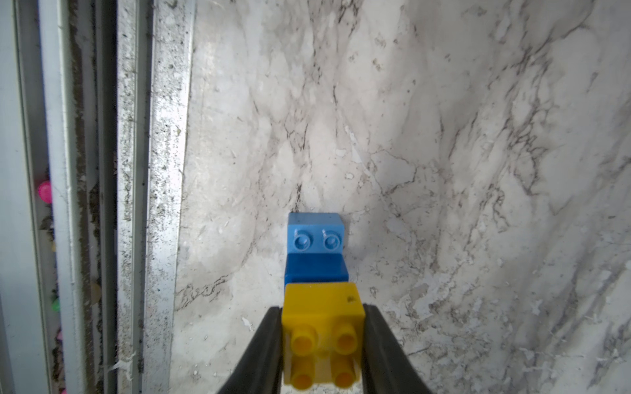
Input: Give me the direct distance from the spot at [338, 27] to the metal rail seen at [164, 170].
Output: Roughly 13.1 cm
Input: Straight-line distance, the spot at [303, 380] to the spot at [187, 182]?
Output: Roughly 11.0 cm
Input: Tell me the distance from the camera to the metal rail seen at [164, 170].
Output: Roughly 14.2 cm
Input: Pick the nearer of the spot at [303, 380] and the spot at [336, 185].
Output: The spot at [303, 380]
